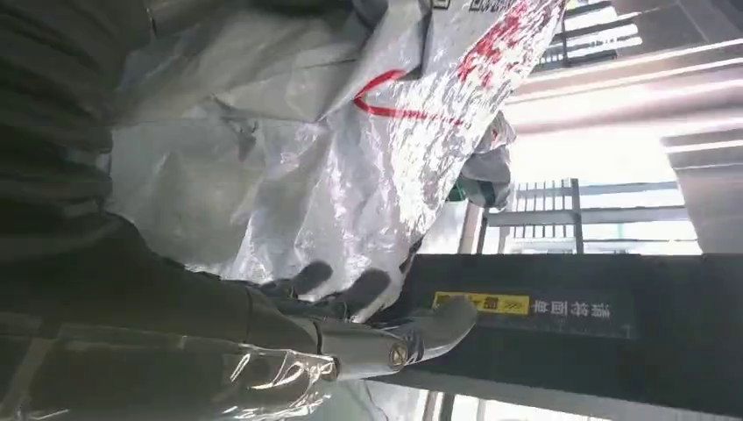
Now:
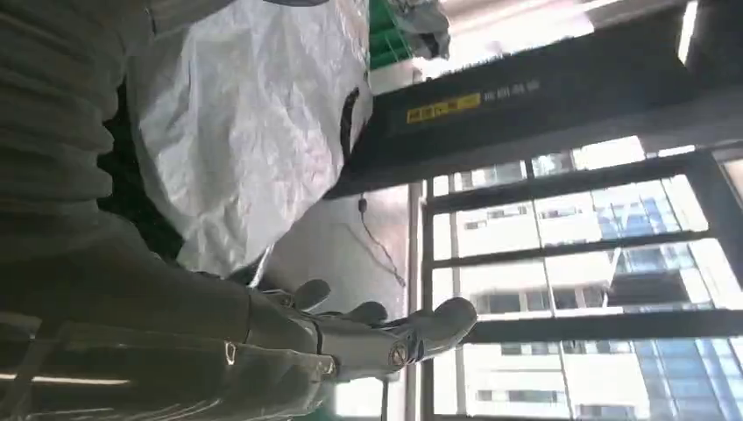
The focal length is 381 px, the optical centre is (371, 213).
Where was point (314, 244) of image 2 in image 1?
out of view
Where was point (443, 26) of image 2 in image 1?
[505, 177]
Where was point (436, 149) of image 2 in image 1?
[459, 362]
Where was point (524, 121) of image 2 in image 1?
[582, 364]
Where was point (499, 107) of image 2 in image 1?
[549, 330]
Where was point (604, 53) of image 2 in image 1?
[707, 295]
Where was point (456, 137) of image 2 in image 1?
[488, 353]
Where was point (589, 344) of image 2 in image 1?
out of view
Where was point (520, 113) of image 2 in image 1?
[577, 349]
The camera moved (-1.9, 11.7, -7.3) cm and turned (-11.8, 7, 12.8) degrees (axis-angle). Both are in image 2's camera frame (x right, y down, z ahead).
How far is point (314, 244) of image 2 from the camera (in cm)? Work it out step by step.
In image 1: out of view, so can't triangulate
Depth ≈ 47.4 cm
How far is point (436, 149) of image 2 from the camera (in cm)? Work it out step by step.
In image 1: (459, 362)
Lens distortion: small
Without the rotation = (459, 362) rotated by (11.8, -7, -12.8) degrees = (428, 259)
Shift in y = 259 − 149 = 110 px
Pixels from centre = 259 − 213 = 46 px
Depth = (focal length × move down − pixels from centre × move ahead) ÷ shift = (381 × 11.7 − 46 × (-7.3)) ÷ 110 = (4457.7 − (-335.8)) ÷ 110 = 4793.5 ÷ 110 = 43.6 cm
